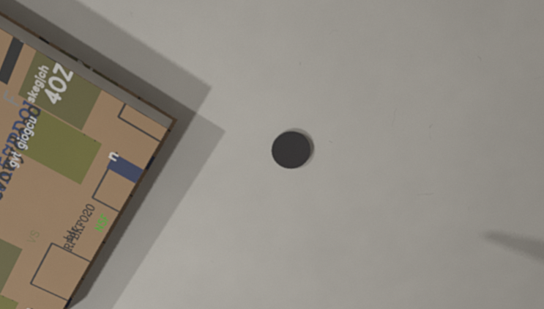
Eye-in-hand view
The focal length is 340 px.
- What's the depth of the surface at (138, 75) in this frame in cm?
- The depth is 17.9 centimeters.
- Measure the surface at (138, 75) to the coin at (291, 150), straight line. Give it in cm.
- I'd say 8.9 centimeters.
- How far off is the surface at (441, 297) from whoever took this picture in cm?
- Maybe 22.4 centimeters.
